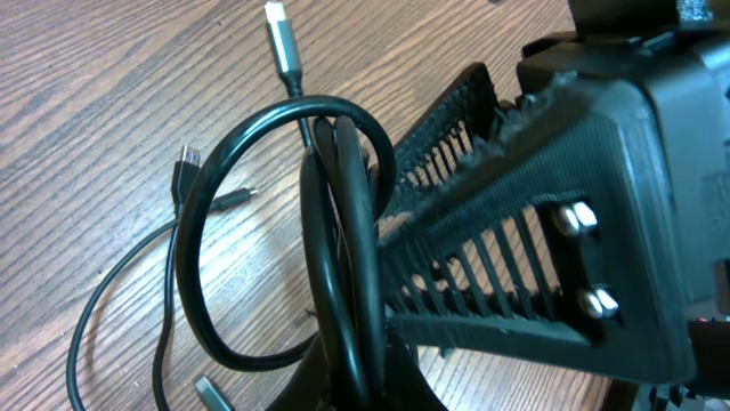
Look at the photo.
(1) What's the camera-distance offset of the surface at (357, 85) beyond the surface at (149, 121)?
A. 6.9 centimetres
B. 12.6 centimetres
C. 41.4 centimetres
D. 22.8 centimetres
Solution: A
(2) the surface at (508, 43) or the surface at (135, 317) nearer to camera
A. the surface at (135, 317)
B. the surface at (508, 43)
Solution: A
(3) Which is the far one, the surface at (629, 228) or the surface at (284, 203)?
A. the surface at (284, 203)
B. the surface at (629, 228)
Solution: A
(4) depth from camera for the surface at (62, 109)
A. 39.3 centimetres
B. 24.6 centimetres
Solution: B
